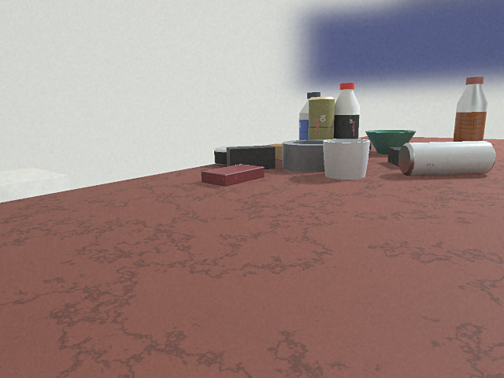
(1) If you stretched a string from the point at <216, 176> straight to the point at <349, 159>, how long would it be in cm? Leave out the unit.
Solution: 20.8
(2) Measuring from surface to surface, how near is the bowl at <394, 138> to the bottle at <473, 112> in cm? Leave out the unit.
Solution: 8.9
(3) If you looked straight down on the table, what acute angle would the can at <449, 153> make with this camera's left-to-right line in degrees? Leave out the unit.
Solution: 0
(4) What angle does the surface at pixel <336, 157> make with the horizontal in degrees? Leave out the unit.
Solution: 86
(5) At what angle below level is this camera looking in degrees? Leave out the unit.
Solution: 13
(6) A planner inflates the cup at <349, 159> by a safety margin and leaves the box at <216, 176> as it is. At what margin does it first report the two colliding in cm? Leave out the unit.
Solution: 10.0
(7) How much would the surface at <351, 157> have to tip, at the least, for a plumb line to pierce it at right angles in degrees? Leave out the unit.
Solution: 86
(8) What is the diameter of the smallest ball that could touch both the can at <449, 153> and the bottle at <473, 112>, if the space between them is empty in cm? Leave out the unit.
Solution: 11.2
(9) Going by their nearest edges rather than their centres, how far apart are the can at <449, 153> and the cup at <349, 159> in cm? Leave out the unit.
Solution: 5.7
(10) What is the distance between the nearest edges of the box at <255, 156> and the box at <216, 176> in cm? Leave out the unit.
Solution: 3.0
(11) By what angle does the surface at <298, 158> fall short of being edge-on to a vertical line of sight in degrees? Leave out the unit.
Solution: 0
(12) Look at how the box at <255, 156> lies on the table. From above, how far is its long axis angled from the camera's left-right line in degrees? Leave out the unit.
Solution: 13
